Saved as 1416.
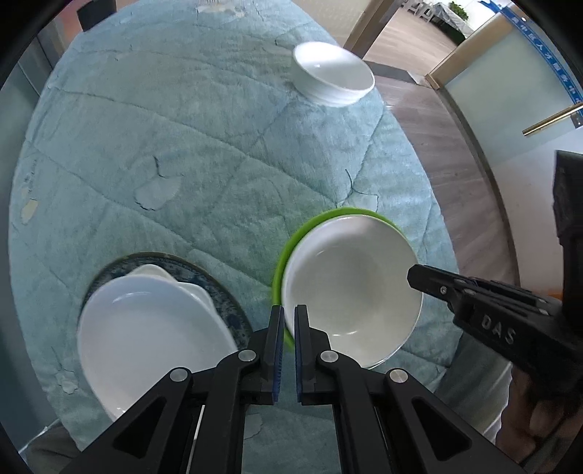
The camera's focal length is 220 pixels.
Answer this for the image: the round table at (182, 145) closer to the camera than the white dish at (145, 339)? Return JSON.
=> {"value": false}
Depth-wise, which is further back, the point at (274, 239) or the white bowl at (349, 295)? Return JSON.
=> {"value": "point at (274, 239)"}
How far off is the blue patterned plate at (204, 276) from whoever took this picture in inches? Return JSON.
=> {"value_in": 6.5}
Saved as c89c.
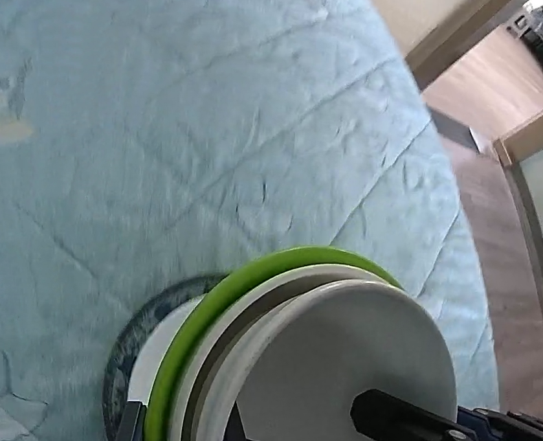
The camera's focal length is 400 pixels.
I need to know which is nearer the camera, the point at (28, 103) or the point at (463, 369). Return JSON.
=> {"value": "point at (28, 103)"}
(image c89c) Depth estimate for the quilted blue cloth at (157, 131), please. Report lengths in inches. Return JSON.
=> {"value_in": 13.0}
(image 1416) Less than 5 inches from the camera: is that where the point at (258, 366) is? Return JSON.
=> {"value": true}
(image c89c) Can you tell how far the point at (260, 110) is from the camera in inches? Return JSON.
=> {"value_in": 15.7}
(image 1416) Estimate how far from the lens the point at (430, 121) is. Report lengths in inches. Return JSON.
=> {"value_in": 40.3}
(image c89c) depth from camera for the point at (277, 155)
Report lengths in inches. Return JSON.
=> {"value_in": 15.0}
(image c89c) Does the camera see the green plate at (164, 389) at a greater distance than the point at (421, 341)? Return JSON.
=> {"value": false}
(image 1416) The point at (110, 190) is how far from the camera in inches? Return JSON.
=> {"value_in": 6.4}
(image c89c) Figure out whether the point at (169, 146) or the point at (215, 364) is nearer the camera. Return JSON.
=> {"value": "point at (215, 364)"}
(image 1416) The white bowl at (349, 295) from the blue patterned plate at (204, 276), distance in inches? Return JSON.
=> {"value_in": 4.4}
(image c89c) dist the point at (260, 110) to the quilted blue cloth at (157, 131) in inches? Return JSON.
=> {"value_in": 4.5}
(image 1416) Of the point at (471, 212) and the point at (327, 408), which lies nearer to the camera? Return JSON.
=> {"value": "point at (327, 408)"}
